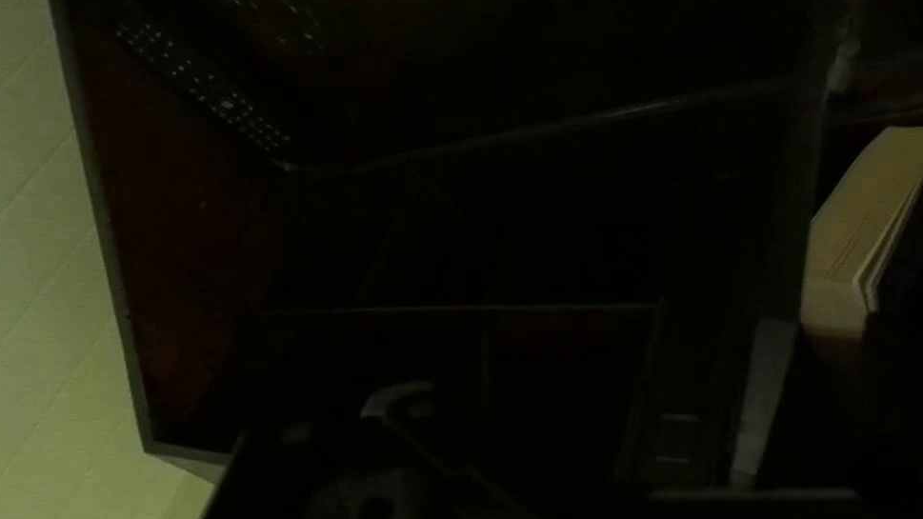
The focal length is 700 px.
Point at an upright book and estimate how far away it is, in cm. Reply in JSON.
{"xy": [862, 237], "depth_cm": 34.5}
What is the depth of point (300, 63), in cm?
49.7
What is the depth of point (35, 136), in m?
0.79
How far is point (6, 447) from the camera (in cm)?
75.1
